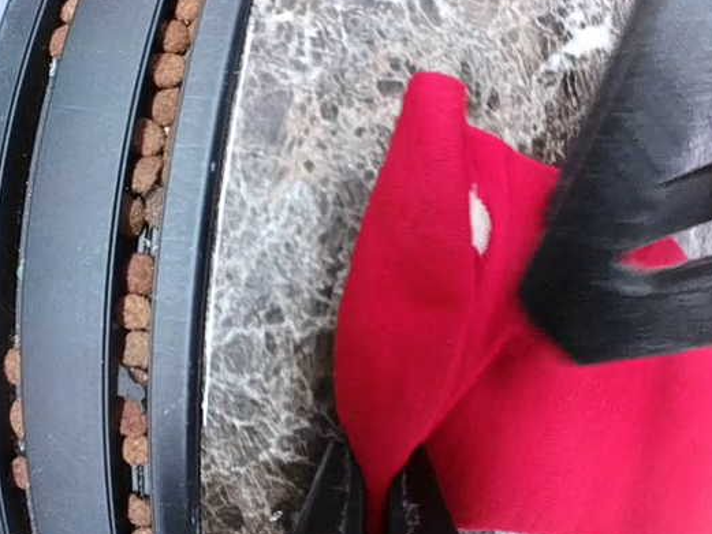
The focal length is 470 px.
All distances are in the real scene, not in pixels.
**Question:** If I drew a straight line from the spot at (524, 432) to the spot at (484, 295), how long would it be?
**Answer:** 1.3 inches.

**Question:** What is the distance between the spot at (345, 114) and the spot at (149, 241), measured point to point?
**Answer:** 1.9 inches.

**Question:** Find the distance between the spot at (638, 492) and the spot at (466, 111).
**Answer:** 4.3 inches.

**Question:** Looking at this photo, what's the depth of the spot at (638, 492)?
**Answer:** 4.0 inches.

**Question:** What's the range from the camera to the spot at (466, 111)?
**Answer:** 3.7 inches.

**Question:** Give me the range from the camera to the spot at (484, 295).
**Answer:** 3.5 inches.

